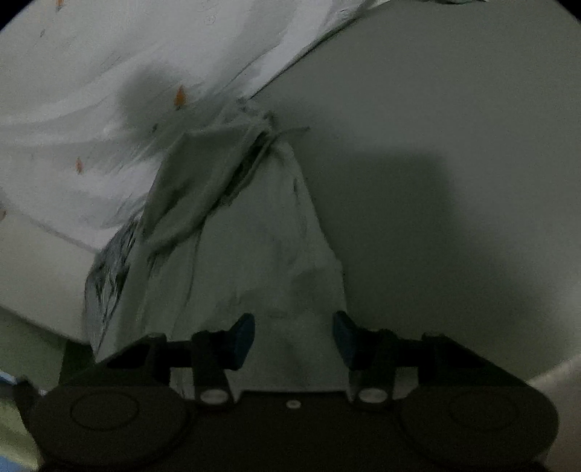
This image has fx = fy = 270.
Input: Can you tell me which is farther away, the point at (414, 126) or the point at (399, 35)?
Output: the point at (399, 35)
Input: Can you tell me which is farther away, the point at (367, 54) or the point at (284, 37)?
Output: the point at (284, 37)
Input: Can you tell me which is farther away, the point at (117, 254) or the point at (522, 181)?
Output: the point at (117, 254)
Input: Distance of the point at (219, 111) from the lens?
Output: 0.582 metres
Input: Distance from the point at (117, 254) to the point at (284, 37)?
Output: 0.870 metres
